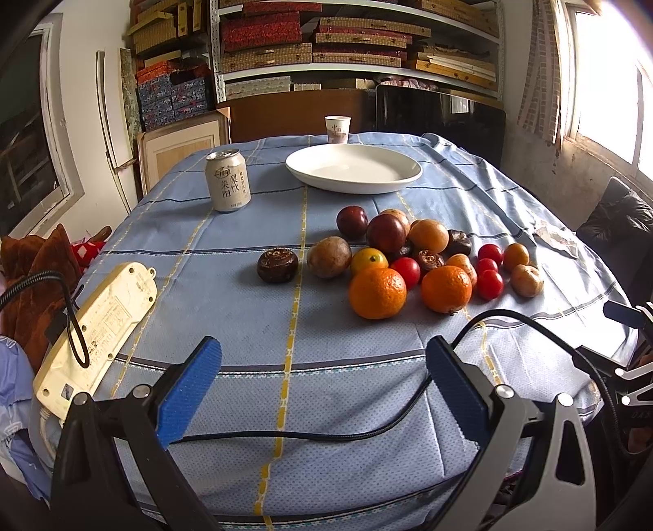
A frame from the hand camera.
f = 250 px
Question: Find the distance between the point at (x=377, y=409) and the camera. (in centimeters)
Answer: It's roughly 13.5 cm from the lens.

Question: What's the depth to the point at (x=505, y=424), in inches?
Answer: The point at (x=505, y=424) sits about 1.8 in away.

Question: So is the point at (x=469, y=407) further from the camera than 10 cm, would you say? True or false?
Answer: False.

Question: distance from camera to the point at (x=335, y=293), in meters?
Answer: About 0.238 m.

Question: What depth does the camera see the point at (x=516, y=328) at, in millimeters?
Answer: About 178 mm.

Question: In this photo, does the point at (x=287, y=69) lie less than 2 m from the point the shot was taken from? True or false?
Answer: True.

